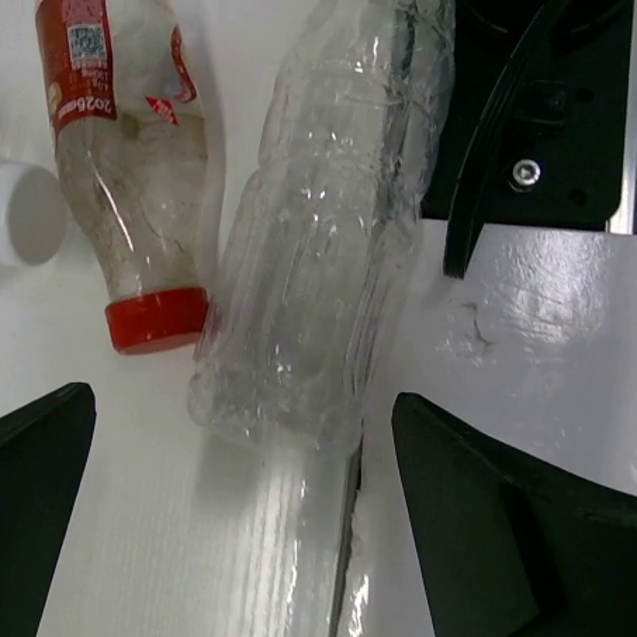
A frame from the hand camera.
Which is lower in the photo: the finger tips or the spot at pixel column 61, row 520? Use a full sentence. In the photo, the spot at pixel column 61, row 520 appears lower than the finger tips.
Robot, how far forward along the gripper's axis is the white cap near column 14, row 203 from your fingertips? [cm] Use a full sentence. The white cap near column 14, row 203 lies ahead of the gripper tips, along the gripper axis, by 8.3 cm.
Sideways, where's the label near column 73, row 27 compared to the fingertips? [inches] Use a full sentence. The side offset from the fingertips to the label near column 73, row 27 works out to 2.6 in left.
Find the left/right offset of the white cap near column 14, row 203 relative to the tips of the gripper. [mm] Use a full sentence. To be in line with the white cap near column 14, row 203, the fingertips should slide 85 mm left.
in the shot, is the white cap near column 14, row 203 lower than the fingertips No.
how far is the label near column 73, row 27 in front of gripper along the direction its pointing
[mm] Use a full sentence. Ignoring sideways offset, the label near column 73, row 27 is ahead of the fingertips along the tool axis by 140 mm.
